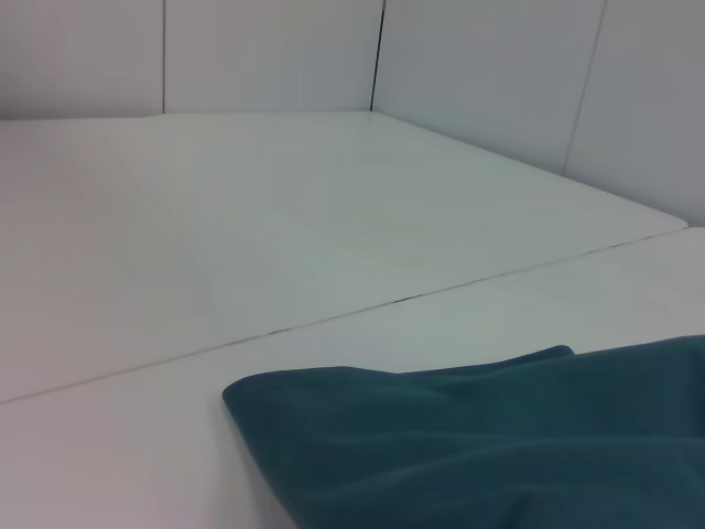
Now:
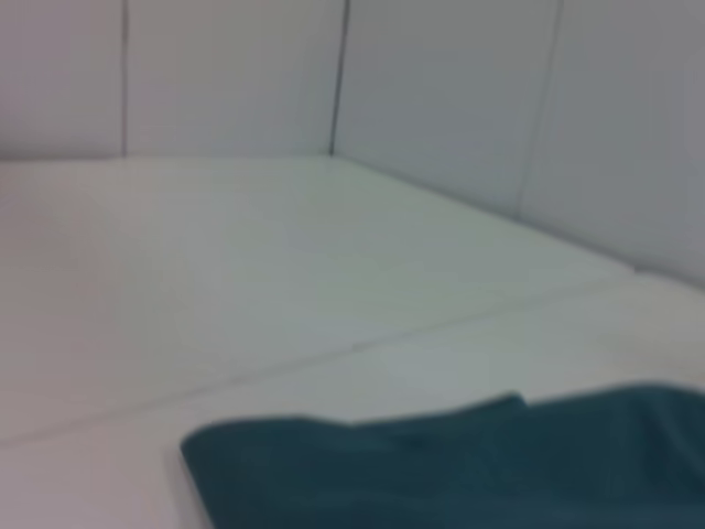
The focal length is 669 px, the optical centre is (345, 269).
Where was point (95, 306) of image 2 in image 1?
[138, 260]
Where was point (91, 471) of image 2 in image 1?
[136, 417]
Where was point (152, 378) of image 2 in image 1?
[195, 329]
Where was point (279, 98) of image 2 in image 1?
[318, 52]
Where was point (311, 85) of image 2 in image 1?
[351, 38]
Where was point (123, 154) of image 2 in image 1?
[164, 112]
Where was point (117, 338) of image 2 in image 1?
[160, 291]
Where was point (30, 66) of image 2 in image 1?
[70, 22]
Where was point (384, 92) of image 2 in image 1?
[427, 43]
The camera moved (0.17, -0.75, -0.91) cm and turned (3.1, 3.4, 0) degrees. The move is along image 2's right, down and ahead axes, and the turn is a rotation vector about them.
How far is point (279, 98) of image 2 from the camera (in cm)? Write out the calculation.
Match in image 1: (318, 52)
Lens distortion: small
Corrected for the turn = (318, 52) rotated by (-3.1, -3.4, 0) degrees = (279, 91)
Parallax in y = 91 − 98 = -7 px, too small to triangulate
Estimated depth ≈ 110.8 cm
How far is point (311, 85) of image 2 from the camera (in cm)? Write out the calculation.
Match in image 1: (351, 38)
Lens distortion: small
Corrected for the turn = (351, 38) rotated by (-3.1, -3.4, 0) degrees = (311, 78)
Parallax in y = 78 − 85 = -7 px, too small to triangulate
Estimated depth ≈ 114.2 cm
